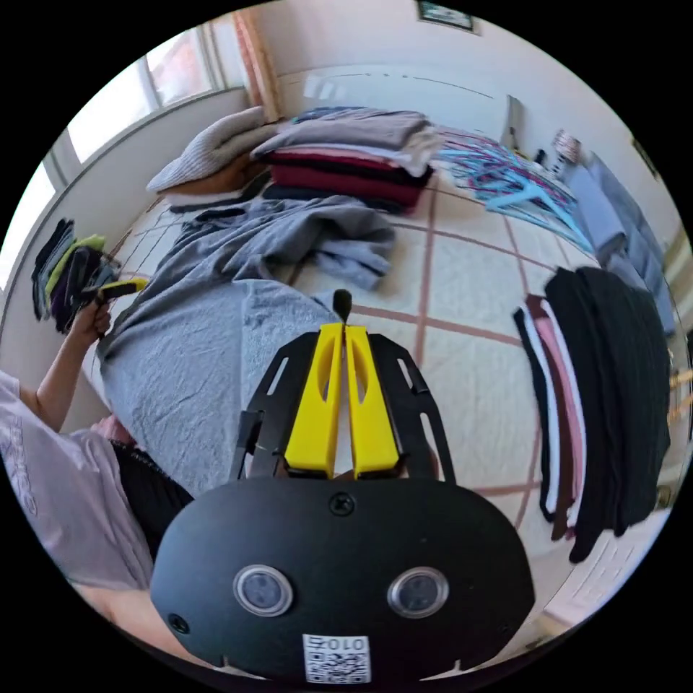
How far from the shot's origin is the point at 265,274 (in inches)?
9.13

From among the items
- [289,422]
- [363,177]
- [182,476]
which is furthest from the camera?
[363,177]

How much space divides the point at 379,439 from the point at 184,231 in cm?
49.0

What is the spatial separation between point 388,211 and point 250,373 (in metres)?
0.323

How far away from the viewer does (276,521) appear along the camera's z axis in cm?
4.0

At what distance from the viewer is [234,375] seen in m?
0.205

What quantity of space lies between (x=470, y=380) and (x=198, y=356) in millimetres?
319

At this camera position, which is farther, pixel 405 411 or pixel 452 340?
pixel 452 340

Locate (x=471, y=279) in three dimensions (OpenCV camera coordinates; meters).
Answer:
(0.173, -0.103, 0.241)

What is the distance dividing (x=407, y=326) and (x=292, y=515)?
209 millimetres

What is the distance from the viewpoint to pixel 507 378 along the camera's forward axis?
19.1 centimetres

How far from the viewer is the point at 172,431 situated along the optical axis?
19.0 centimetres

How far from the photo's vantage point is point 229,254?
0.790 feet

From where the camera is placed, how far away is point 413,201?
9.95 inches

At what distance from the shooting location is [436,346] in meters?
0.210

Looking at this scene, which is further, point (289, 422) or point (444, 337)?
point (444, 337)

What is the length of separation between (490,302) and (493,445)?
179mm

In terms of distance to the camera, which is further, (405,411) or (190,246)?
(190,246)

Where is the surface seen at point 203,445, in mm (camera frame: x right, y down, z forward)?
(-163, 104, 184)

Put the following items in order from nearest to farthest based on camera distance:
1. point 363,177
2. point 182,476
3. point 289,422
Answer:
1. point 289,422
2. point 182,476
3. point 363,177

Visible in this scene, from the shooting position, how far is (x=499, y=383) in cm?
19.0

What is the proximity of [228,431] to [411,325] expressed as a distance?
0.232 metres

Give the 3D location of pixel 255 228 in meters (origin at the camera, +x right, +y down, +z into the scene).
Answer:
(-0.133, -0.181, 0.245)
